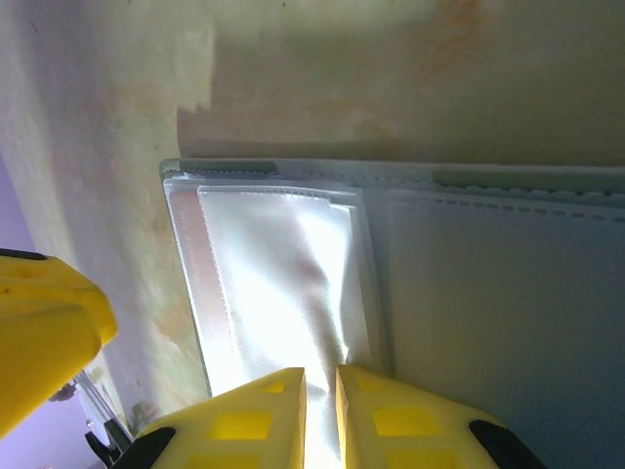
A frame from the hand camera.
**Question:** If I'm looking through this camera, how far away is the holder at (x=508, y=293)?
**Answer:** 6.0 cm

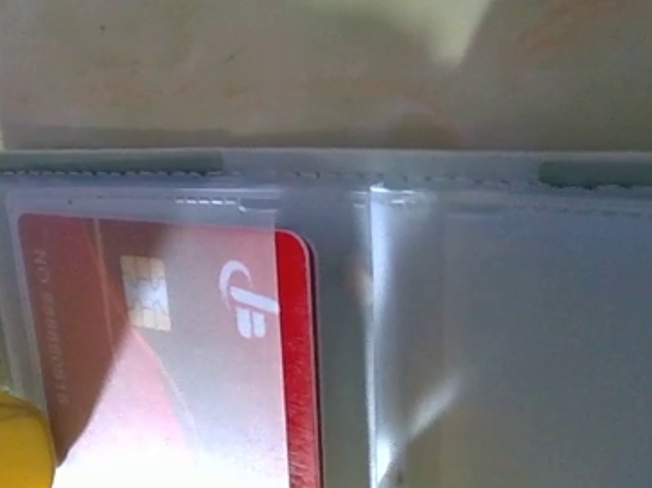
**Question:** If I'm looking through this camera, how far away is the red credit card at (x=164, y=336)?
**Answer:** 10.0 cm

